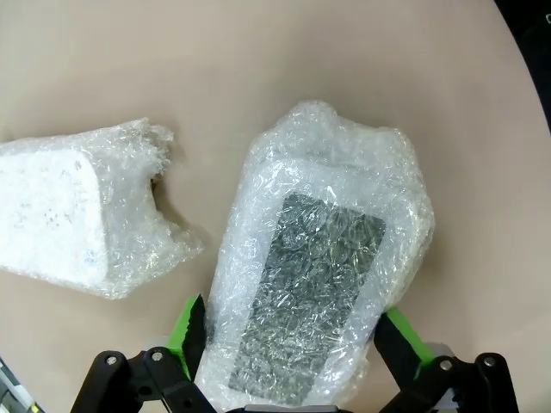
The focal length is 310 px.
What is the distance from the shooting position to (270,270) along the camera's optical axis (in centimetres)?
12.3

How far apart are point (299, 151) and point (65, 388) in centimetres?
34.9

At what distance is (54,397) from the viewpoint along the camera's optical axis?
0.259 metres

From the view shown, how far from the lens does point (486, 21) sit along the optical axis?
0.125 m

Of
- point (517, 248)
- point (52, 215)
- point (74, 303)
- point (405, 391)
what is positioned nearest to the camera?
point (405, 391)

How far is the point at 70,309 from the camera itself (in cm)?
21.0

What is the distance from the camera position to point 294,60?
0.481ft

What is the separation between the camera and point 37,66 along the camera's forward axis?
0.526 feet

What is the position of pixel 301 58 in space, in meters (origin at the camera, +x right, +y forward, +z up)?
(0.013, 0.146, 0.079)

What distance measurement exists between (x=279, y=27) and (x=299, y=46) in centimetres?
1.5

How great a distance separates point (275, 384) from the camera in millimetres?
139

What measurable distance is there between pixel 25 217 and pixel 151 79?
105 millimetres

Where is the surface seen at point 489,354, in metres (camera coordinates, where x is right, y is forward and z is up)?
(0.074, 0.081, -0.049)

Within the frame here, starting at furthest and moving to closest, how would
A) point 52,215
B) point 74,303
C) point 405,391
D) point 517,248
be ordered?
point 74,303 → point 517,248 → point 52,215 → point 405,391

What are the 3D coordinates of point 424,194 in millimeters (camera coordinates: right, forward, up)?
(56, 110, 7)

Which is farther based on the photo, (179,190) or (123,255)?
(179,190)

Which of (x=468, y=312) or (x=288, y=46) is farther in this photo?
(x=468, y=312)

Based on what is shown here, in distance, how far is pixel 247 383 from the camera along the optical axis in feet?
0.462

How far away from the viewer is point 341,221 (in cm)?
11.4

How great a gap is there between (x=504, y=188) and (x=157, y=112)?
20.7cm

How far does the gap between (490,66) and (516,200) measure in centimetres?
8.1

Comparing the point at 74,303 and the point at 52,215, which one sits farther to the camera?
the point at 74,303

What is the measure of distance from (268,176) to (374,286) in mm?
61
